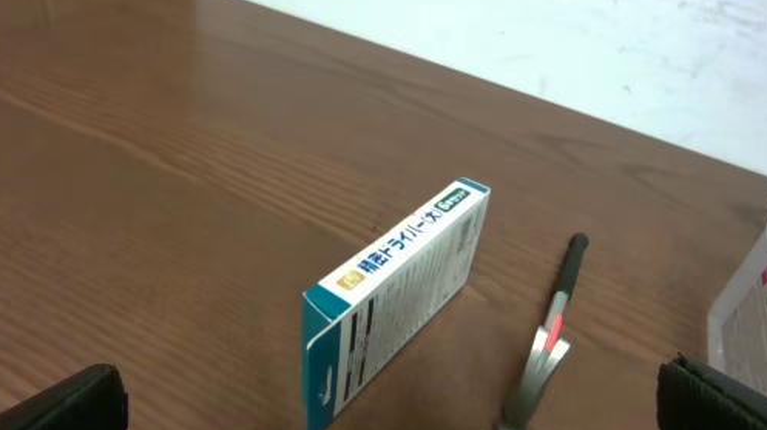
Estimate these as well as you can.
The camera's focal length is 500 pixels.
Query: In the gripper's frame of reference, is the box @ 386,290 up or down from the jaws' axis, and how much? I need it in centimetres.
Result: Down: 6.2 cm
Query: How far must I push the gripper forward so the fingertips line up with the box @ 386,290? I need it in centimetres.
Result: 11.9 cm
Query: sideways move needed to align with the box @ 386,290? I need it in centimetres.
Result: Left: 1.0 cm
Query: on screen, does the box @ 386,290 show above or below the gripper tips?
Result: Above
